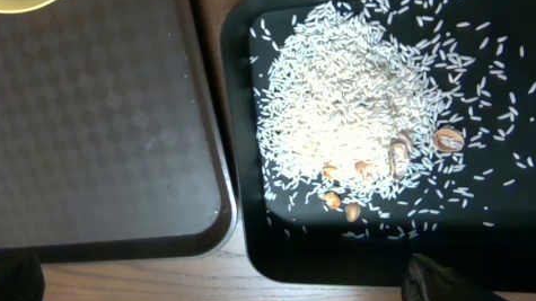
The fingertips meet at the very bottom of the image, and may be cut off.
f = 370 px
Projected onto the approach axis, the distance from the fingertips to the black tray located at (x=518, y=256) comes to twelve centimetres.
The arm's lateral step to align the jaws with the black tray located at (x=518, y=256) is twenty centimetres to the right.
